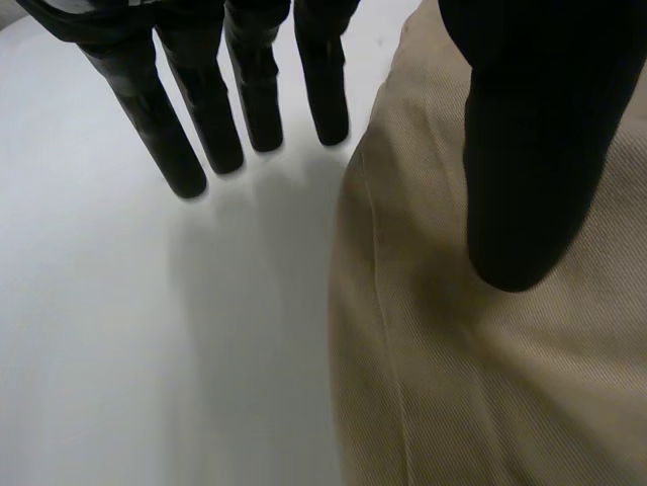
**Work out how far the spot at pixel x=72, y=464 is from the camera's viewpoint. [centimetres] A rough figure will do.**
21 cm

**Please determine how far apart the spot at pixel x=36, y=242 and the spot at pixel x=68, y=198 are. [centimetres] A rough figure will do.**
4 cm

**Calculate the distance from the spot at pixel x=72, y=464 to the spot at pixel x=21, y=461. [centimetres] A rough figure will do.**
3 cm

